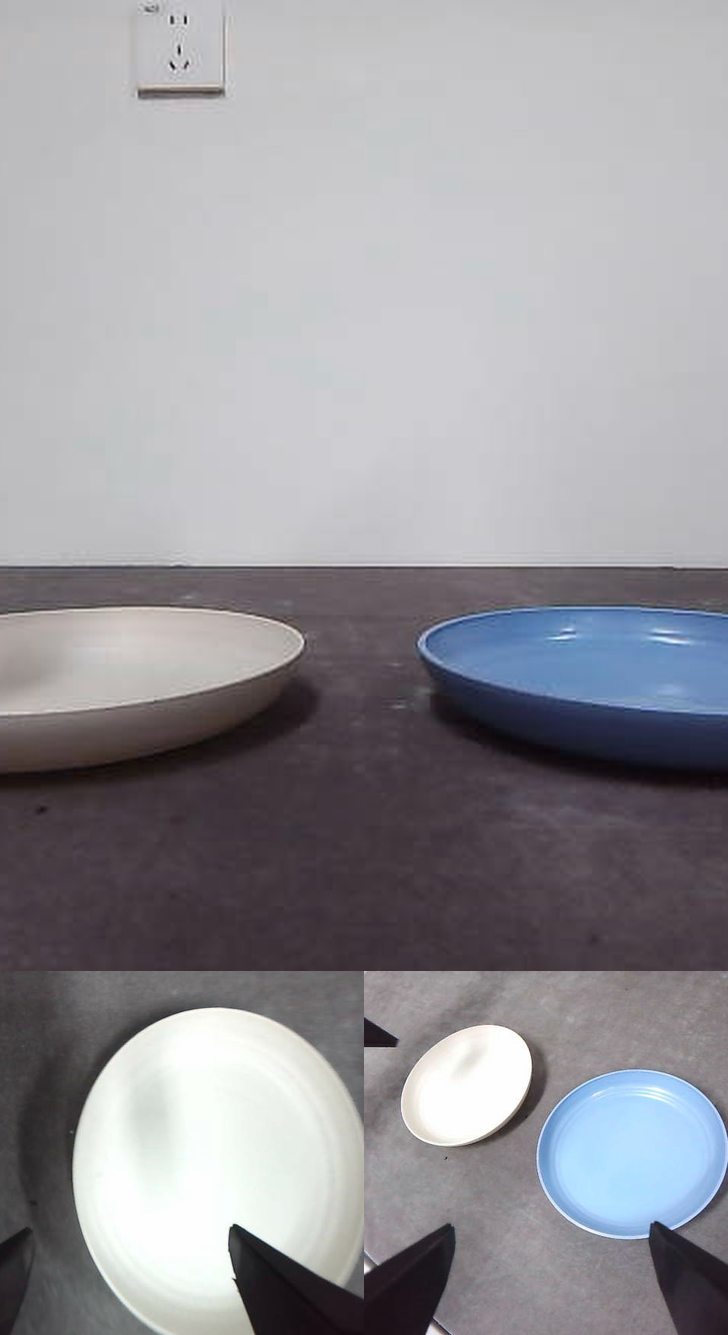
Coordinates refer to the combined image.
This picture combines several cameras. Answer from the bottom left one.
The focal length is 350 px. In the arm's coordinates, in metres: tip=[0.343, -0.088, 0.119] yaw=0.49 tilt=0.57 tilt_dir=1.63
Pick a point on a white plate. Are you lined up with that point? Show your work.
White plate: pixel (219, 1167)
Spot straight below the gripper: (99, 1226)
Offset right in the image ≈ 0.083 m
Offset up in the image ≈ 0.036 m
Image right, in the arm's axes = (cos(yaw), sin(yaw)) = (cos(0.49), sin(0.49)) = (0.882, 0.471)
Image up, in the arm's axes = (-sin(yaw), cos(yaw)) = (-0.471, 0.882)
Move = offset right · image right + offset up · image up = 0.083 · (0.882, 0.471) + 0.036 · (-0.471, 0.882) = (0.056, 0.071) m
New position = tip + move = (0.343, -0.088) + (0.056, 0.071) = (0.399, -0.017) m
Distance to move = √(0.056² + 0.071²) = 0.090 m
Lined up (within 0.02 m)? 0.090 ≥ 0.02, so no
